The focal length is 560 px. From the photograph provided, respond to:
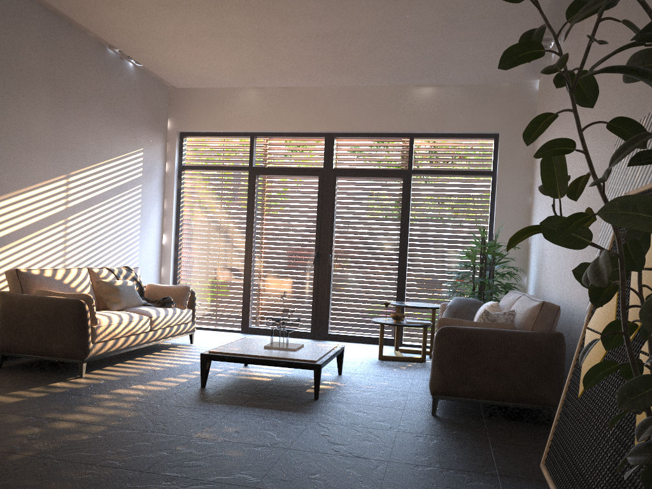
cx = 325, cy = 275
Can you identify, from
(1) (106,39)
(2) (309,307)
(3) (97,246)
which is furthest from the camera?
(2) (309,307)

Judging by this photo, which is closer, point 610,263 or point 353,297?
point 610,263

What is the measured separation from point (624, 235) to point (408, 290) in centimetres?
601

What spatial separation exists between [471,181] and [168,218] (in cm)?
436

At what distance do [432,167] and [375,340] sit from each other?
249cm

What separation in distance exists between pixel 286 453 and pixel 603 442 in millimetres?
1695

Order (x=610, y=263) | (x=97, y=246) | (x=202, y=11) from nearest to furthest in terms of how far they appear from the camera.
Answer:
(x=610, y=263) → (x=202, y=11) → (x=97, y=246)

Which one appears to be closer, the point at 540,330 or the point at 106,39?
the point at 540,330

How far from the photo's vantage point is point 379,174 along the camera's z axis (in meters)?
7.76

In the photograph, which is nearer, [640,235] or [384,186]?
[640,235]

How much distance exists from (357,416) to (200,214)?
201 inches

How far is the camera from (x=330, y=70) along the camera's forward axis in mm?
6809

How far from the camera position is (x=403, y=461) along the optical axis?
3245mm

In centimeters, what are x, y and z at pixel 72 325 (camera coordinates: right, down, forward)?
(-219, 43, 486)

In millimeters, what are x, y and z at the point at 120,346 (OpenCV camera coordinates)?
(-1966, 681, 5398)

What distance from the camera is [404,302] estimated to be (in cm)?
732

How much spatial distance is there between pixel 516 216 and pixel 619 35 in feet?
12.2

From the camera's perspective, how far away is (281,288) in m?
8.15

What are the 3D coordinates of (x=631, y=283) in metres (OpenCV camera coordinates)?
(1.43, 0.04, 2.64)

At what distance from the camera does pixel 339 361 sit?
5.60 m

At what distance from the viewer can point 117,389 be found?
15.0 ft

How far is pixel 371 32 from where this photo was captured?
221 inches

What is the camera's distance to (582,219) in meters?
1.86
